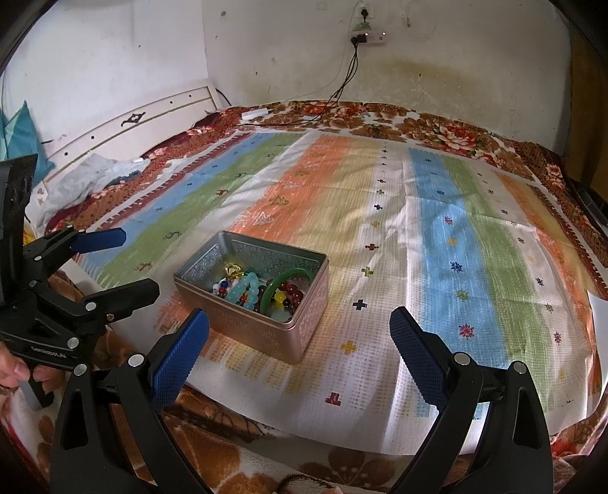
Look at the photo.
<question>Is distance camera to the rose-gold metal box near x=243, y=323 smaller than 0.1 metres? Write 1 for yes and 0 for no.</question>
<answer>0</answer>
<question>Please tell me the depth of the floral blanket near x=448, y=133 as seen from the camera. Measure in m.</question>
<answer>0.755 metres, roughly.</answer>
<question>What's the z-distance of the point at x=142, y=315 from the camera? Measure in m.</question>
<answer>Looks like 0.245 metres.</answer>
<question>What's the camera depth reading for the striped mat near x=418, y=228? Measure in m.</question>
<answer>About 0.362 metres from the camera.</answer>
